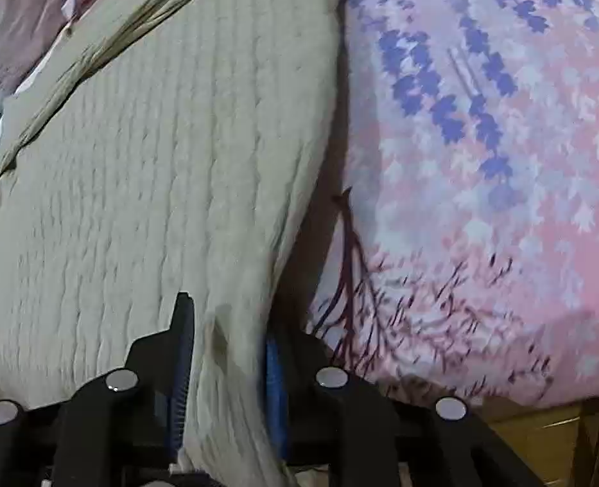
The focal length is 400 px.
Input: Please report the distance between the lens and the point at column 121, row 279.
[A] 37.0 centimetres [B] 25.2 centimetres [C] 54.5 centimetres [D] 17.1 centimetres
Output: D
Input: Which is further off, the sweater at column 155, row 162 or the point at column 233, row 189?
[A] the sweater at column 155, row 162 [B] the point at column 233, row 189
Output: A
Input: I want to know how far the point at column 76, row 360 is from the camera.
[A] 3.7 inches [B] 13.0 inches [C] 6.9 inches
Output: C
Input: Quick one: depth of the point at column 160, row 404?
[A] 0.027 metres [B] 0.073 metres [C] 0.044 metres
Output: B
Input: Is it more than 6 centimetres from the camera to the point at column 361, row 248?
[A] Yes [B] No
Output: A
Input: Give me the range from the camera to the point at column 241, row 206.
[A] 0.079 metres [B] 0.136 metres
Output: B
